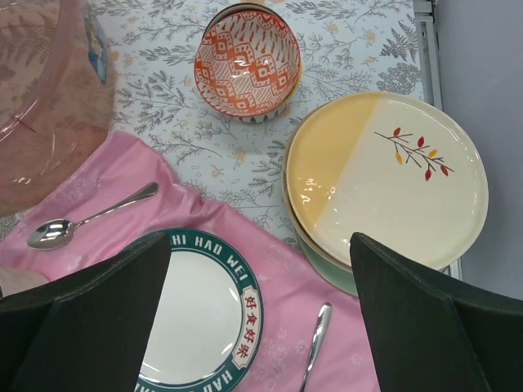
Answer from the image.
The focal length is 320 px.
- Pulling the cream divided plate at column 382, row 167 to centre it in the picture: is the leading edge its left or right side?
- Left
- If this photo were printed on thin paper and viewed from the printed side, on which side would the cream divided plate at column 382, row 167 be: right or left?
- Right
